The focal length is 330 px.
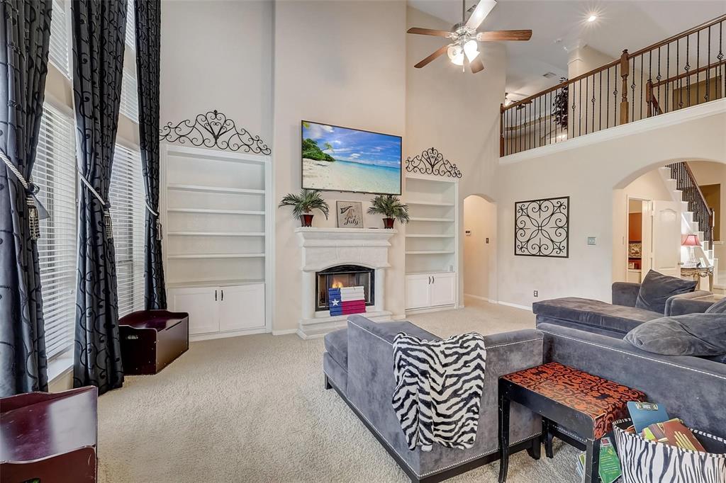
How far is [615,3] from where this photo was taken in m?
5.37

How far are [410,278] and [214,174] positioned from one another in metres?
3.40

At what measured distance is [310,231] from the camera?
4.41 meters

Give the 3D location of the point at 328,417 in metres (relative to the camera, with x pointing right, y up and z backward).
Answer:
(-0.24, -1.25, -2.33)

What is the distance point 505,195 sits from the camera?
6.45 m

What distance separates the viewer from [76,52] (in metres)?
2.47

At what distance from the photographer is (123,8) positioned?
2926 mm

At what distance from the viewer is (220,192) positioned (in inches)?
177

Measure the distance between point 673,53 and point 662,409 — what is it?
856cm

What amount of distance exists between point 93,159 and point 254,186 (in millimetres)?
2245

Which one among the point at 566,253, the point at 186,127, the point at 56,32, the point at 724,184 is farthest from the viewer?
the point at 724,184

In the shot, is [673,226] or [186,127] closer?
[186,127]

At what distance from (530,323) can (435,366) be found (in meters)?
4.23

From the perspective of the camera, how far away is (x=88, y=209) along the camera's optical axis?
8.43ft

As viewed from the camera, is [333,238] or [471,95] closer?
[333,238]

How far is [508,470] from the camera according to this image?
182cm

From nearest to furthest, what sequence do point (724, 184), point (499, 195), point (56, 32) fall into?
point (56, 32)
point (499, 195)
point (724, 184)

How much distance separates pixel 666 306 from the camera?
3.20m

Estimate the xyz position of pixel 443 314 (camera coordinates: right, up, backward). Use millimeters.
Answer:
(1364, -1232, -5578)

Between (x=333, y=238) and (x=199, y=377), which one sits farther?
(x=333, y=238)

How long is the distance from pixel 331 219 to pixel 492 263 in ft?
12.0

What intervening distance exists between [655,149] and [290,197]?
4.90 m

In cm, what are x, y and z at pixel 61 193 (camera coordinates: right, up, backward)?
(-237, 38, -259)
